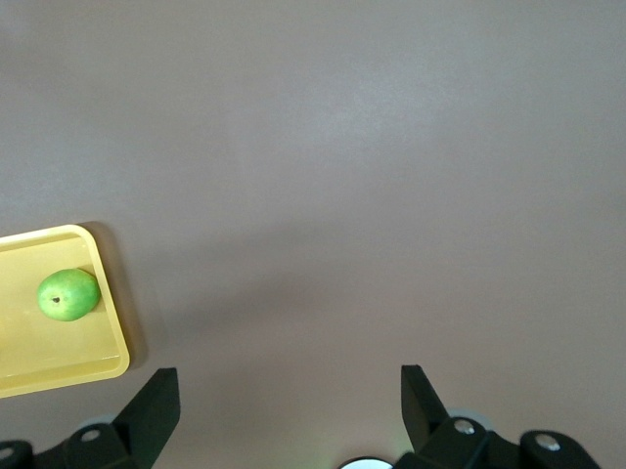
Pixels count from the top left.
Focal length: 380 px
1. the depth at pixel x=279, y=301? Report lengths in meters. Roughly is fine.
about 0.62 m
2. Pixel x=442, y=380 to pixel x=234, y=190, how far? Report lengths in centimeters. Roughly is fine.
about 47 cm
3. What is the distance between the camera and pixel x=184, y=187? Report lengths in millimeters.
about 588 mm
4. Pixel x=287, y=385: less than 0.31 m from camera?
nope
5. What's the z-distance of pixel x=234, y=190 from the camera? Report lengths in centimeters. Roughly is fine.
about 59 cm
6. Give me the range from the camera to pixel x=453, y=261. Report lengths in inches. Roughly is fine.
about 24 in
